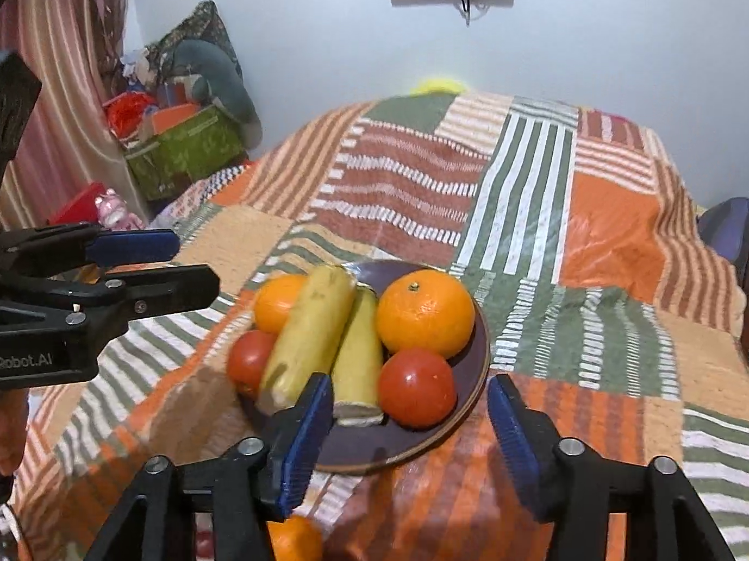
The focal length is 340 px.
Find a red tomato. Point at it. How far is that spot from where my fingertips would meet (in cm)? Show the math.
Where the fingertips would meet: pixel (410, 393), depth ≈ 12.9 cm
Red tomato: pixel (416, 382), depth ≈ 17.8 cm
Forward = object depth − fingertip depth = 17.8 − 12.9 = 4.9 cm
Right of the fingertips ≈ 0.4 cm
Down from the fingertips ≈ 0.8 cm
Straight-line distance = √(forward² + right² + down²) = √(4.9² + 0.4² + 0.8²) = 5.0 cm
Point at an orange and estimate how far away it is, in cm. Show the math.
Pixel: (428, 311)
Edge pixels: (378, 307), (474, 318)
Apparent size = √((474 − 378)² + (318 − 307)²) = 97 px
Physical size ≈ 6.4 cm
Distance = focal length × physical size / apparent size = 340 × 6.4 / 97 = 22.4 cm
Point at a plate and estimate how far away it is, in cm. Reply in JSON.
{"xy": [350, 451], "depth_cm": 18.5}
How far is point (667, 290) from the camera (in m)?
0.264
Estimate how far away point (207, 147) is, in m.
1.176
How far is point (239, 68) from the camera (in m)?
1.104
